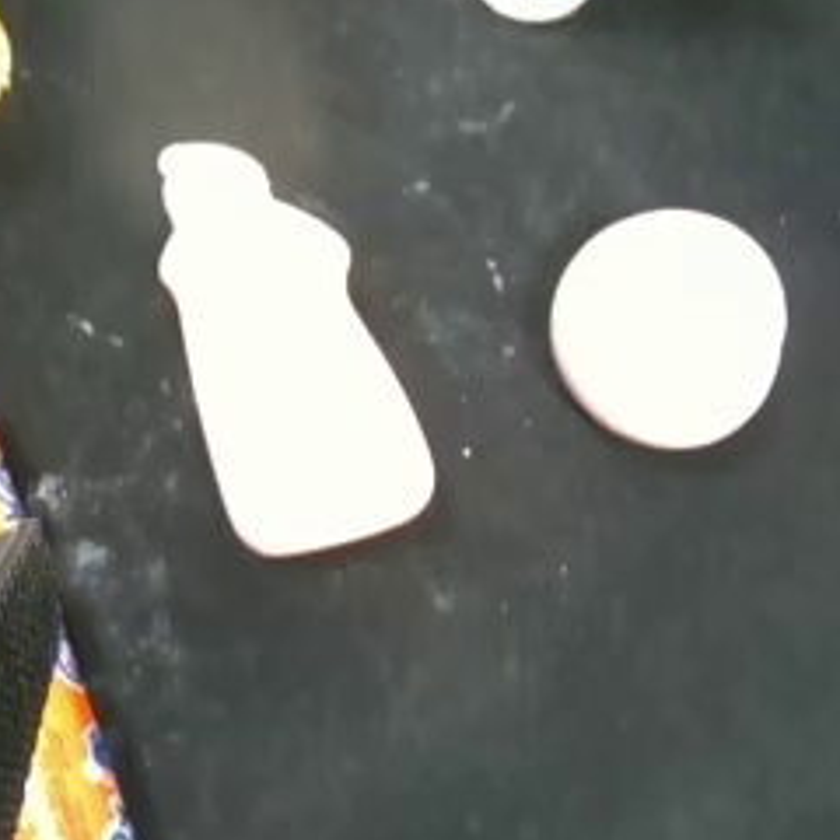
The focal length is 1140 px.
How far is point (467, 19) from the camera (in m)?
0.38
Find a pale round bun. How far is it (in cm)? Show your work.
Position in the image: (670, 316)
Edges: (670, 211), (670, 449)
Size in the image = 449 - 211 = 238 px
True size ≈ 6.9 cm
Depth = focal length × true size / size in the image = 1140 × 6.9 / 238 = 33.1 cm
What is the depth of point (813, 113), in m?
0.40
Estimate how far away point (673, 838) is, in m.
0.30
